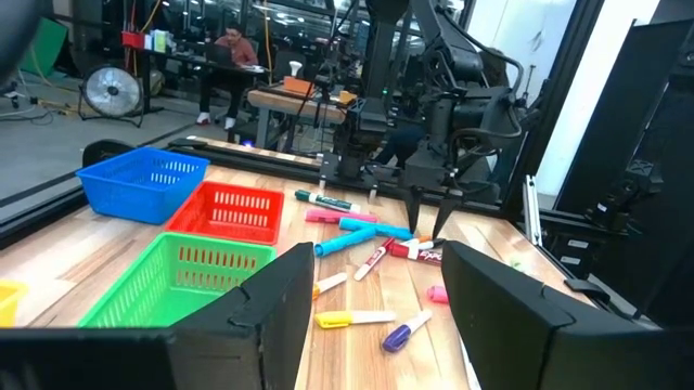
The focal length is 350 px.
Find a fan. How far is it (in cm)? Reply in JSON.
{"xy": [110, 90], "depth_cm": 334.2}
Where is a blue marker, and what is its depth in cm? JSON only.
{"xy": [348, 239], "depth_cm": 50.1}
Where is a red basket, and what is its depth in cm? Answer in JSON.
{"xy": [228, 211], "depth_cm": 49.9}
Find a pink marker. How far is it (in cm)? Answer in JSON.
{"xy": [317, 216], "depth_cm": 57.0}
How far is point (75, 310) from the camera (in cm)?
30.6
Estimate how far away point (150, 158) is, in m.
0.561
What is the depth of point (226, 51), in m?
3.341
